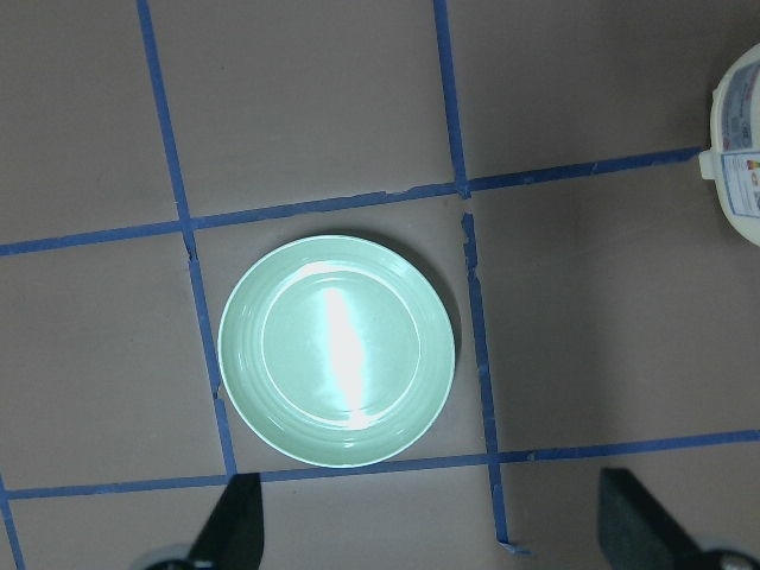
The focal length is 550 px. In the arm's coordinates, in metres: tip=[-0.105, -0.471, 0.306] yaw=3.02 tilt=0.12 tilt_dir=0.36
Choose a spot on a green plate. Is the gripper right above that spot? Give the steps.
Green plate: pixel (336, 349)
Where the gripper would land: (435, 297)
Offset right in the image ≈ -0.087 m
Offset up in the image ≈ -0.049 m
Image right, in the arm's axes = (cos(yaw), sin(yaw)) = (cos(3.02), sin(3.02)) = (-0.993, 0.121)
Image up, in the arm's axes = (-sin(yaw), cos(yaw)) = (-0.121, -0.993)
Move = offset right * image right + offset up * image up = -0.087 * (-0.993, 0.121) + (-0.049) * (-0.121, -0.993) = (0.092, 0.038) m
New position = tip + move = (-0.105, -0.471) + (0.092, 0.038) = (-0.013, -0.433) m
Length of the move = sqrt(0.092^2 + 0.038^2) = 0.100 m
Lined up (within 0.02 m)? 0.100 >= 0.02, so no
